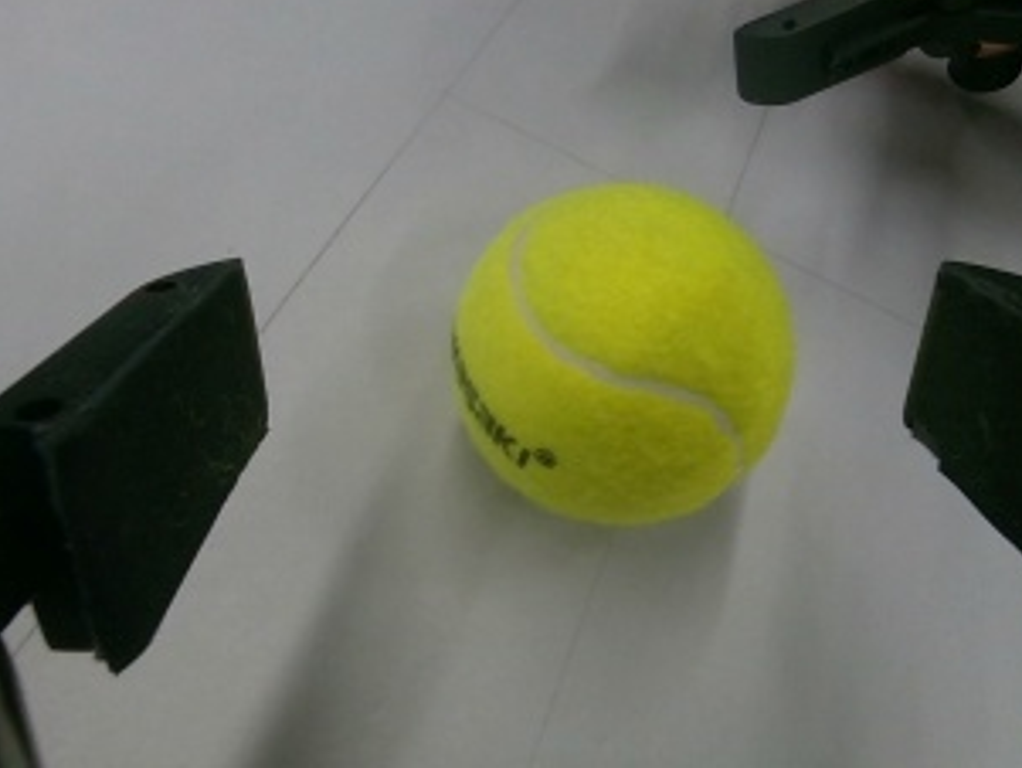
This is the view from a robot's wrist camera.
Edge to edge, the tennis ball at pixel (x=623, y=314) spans 6.1cm.
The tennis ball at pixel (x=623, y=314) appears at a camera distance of 11.6cm.
